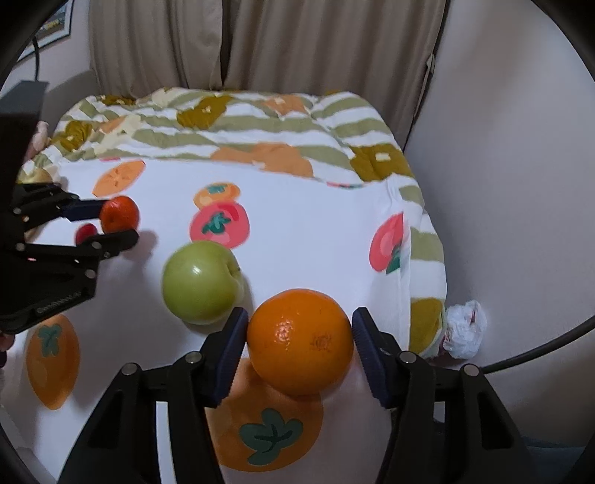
Prompt: How far into the scene is the spot at (185, 226), counting from the camera?
Response: Approx. 19.6cm.

Prompt: What depth does the camera see the spot at (269, 260) at?
Response: Approx. 18.7cm.

Prompt: Report the depth value at the spot at (305, 108).
Response: Approx. 87.2cm.

